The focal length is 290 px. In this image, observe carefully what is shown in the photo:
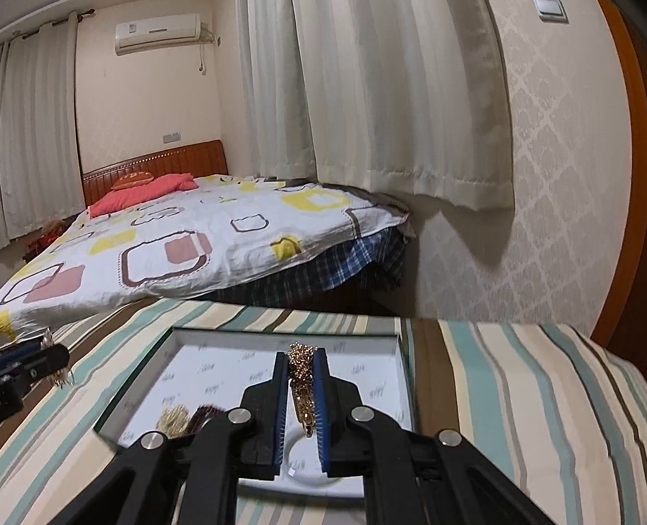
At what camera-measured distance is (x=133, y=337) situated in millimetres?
400

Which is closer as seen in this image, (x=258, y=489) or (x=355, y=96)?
(x=258, y=489)

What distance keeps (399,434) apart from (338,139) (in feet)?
3.659

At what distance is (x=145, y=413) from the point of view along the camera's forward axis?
0.848 feet

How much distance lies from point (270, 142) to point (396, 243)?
87.9 cm

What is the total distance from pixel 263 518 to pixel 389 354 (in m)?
0.252

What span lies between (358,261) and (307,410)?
73.8cm

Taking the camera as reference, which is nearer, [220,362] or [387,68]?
[220,362]

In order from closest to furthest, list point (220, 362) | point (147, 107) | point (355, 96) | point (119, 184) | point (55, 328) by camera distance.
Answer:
point (220, 362)
point (55, 328)
point (355, 96)
point (119, 184)
point (147, 107)

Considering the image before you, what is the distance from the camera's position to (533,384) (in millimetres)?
266

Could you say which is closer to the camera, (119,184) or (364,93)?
(364,93)

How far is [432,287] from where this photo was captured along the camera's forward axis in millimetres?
978

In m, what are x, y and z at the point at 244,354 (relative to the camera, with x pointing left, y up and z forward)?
(0.110, -0.127, 0.369)

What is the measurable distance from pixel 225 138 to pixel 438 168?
2293 millimetres

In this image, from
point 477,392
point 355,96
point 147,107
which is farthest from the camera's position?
point 147,107

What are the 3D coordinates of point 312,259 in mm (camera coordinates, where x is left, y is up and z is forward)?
(33, 8, 855)

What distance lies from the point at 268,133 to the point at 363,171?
2.360 feet

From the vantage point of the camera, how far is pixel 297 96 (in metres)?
1.165

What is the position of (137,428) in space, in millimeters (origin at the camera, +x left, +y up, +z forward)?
(216, -191, 236)

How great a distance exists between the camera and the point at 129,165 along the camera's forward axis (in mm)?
2029

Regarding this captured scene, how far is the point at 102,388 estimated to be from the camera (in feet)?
0.934

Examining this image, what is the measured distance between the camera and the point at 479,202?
64.5cm

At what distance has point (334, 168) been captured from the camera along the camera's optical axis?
3.699 ft
